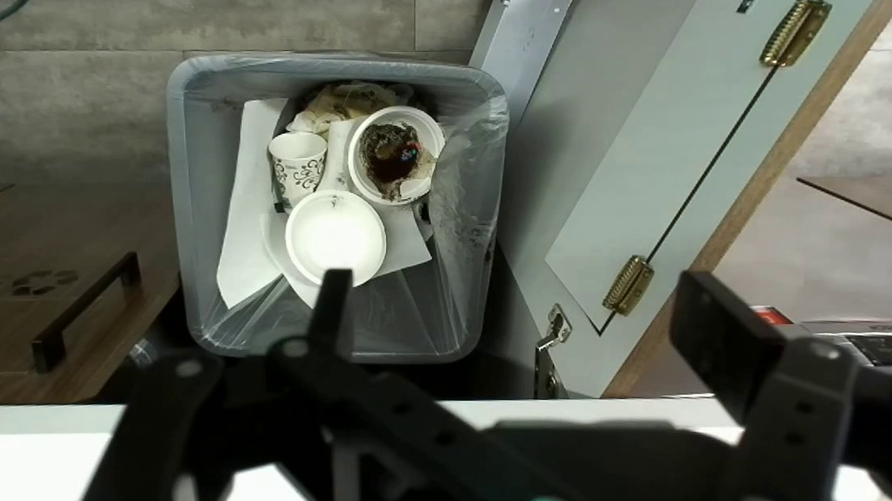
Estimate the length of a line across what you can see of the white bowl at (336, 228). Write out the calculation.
Real span: about 15.5 cm
Edge pixels: (285, 236), (385, 238)
Apparent span = sqrt((385 - 285)^2 + (238 - 236)^2) = 100 px
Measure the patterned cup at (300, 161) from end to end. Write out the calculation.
Real span: about 10.0 cm
Edge pixels: (294, 132), (307, 195)
Apparent span = sqrt((307 - 294)^2 + (195 - 132)^2) = 64 px
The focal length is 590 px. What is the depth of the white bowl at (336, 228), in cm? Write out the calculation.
Distance = focal length * real span / apparent span = 590 * 15.5 / 100 = 91.5 cm
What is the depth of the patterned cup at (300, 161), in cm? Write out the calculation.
Distance = focal length * real span / apparent span = 590 * 10.0 / 64 = 92.2 cm
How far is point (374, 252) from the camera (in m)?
0.920
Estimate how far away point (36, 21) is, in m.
1.155
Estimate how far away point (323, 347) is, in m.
0.116
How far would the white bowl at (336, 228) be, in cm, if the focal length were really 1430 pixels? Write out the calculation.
Distance = focal length * real span / apparent span = 1430 * 15.5 / 100 = 221.7 cm
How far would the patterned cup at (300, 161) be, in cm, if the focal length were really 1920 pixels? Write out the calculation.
Distance = focal length * real span / apparent span = 1920 * 10.0 / 64 = 300.0 cm
